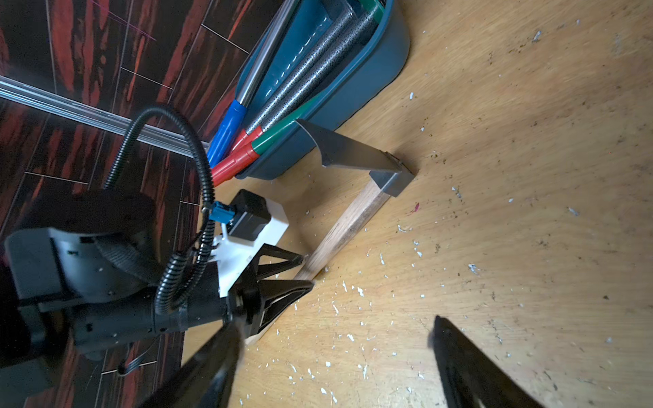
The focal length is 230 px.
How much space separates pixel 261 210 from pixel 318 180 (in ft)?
0.540

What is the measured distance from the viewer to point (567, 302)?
150 mm

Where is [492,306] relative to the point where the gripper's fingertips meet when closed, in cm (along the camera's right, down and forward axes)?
(12.5, 2.5, 8.2)

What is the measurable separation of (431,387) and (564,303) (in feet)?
0.390

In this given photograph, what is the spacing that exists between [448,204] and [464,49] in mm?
150

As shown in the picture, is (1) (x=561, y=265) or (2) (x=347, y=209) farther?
(2) (x=347, y=209)

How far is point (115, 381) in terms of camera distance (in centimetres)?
59.1

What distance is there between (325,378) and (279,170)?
298mm

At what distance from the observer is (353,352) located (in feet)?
0.841

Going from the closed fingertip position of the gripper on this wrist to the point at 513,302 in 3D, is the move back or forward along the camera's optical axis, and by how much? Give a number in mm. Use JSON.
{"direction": "forward", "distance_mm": 74}

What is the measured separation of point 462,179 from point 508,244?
6.3 centimetres

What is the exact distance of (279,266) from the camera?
285 mm

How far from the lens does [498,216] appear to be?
0.609ft

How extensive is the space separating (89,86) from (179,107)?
20.7 cm

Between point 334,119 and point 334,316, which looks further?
point 334,119

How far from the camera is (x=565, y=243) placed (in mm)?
156

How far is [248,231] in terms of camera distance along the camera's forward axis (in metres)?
0.200

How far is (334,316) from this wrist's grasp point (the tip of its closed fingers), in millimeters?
206

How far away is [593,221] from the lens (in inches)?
5.87

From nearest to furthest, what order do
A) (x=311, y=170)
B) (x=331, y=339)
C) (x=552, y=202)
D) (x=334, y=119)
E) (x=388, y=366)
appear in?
(x=552, y=202) < (x=388, y=366) < (x=331, y=339) < (x=334, y=119) < (x=311, y=170)

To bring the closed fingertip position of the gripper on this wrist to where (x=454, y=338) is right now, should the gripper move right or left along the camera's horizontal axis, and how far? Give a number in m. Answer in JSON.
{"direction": "right", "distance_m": 0.044}

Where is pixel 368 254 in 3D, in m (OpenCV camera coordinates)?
(0.045, 0.057, 0.266)

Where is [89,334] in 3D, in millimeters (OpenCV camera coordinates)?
(-188, 96, 178)

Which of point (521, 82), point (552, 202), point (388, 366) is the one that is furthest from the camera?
point (388, 366)

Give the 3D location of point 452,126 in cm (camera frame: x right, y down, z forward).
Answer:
(12.0, -6.9, 22.5)

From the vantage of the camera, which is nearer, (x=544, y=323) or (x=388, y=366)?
(x=544, y=323)

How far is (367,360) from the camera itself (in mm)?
242
